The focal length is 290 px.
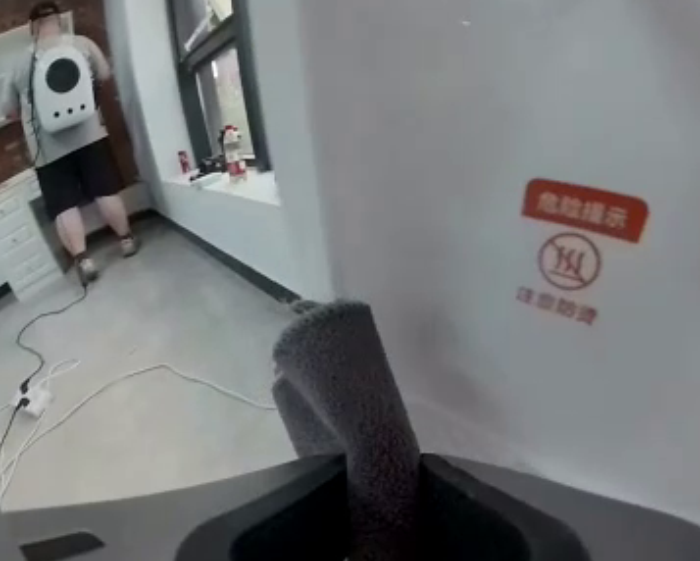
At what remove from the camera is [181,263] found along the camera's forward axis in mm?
1553

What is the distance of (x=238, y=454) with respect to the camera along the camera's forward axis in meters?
0.598

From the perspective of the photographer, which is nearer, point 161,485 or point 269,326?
point 161,485

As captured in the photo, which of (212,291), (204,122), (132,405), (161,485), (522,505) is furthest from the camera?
(204,122)

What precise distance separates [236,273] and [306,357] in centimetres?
134.8

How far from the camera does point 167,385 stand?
2.654ft

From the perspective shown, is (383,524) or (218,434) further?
(218,434)

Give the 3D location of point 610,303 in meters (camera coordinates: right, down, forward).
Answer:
(0.078, 0.005, 0.070)

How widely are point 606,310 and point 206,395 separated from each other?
895 mm

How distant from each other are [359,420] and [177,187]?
1847 millimetres

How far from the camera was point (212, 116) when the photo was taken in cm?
175.6

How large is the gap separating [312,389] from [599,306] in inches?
3.90

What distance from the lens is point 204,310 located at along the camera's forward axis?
1.126 metres

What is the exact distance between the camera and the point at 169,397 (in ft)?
2.522

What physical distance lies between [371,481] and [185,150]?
2.277 metres

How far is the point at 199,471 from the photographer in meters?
0.566

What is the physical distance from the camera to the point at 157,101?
5.354 ft

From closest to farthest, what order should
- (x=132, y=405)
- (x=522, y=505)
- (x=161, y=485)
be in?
(x=522, y=505) → (x=161, y=485) → (x=132, y=405)

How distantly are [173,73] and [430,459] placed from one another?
2.375 metres

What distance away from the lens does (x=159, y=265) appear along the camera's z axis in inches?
62.35

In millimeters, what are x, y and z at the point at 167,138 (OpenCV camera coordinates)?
(-1195, -939, 1755)

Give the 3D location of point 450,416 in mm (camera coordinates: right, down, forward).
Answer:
(51, 70, 136)
